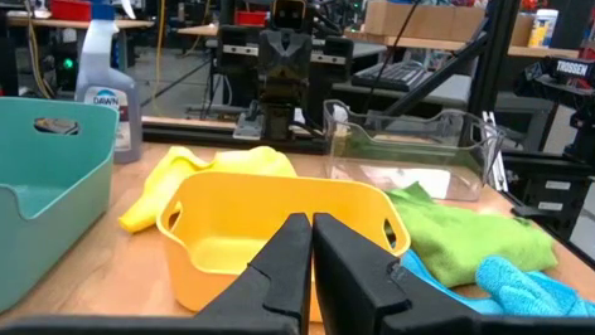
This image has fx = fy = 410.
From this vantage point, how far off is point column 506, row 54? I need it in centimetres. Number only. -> 73.9
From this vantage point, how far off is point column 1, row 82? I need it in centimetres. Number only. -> 336.3
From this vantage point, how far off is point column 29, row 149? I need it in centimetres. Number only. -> 49.4
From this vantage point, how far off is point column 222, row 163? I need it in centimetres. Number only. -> 49.9
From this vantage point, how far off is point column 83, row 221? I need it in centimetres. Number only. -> 41.7
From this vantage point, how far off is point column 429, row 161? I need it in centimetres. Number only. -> 76.3
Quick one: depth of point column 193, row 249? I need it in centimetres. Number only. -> 41.1
